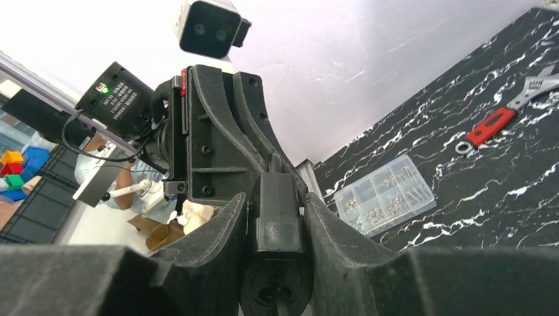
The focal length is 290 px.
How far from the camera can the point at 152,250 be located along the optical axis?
2.578 metres

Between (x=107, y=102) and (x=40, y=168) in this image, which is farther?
(x=40, y=168)

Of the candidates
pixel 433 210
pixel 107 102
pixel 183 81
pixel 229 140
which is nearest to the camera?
pixel 229 140

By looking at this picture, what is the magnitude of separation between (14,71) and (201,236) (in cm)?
76.7

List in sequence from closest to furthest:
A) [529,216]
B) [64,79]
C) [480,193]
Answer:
[529,216]
[480,193]
[64,79]

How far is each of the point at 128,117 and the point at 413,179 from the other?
1.826ft

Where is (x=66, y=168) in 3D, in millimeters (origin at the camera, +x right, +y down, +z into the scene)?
(-1833, 68, 2425)

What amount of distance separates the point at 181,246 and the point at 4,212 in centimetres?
260.3

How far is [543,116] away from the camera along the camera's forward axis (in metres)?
0.546

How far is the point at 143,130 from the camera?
0.868 feet

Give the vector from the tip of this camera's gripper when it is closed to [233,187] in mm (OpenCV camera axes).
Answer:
(-30, -1, 46)

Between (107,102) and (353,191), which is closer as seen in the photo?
(107,102)

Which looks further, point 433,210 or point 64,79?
point 64,79

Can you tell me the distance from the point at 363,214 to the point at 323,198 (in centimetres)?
17.1

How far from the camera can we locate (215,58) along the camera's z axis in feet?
0.790

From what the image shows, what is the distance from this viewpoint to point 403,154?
709 mm

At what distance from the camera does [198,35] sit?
0.220m

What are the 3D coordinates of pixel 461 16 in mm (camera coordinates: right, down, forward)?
(461, -369, 719)

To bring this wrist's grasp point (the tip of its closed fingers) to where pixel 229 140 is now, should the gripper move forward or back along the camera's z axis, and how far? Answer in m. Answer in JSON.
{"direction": "forward", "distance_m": 0.039}

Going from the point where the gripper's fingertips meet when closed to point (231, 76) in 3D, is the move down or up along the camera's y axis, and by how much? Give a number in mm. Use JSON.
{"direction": "up", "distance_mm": 86}

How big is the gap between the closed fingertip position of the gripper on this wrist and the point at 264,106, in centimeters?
10.0

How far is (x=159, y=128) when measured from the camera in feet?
0.896

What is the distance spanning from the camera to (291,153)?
0.913 meters

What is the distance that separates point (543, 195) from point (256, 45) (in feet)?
2.115

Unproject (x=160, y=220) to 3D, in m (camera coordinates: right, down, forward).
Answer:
(-0.646, 0.321, 1.539)

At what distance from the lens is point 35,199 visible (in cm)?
209.6

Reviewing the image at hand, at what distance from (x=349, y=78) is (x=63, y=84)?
0.709m
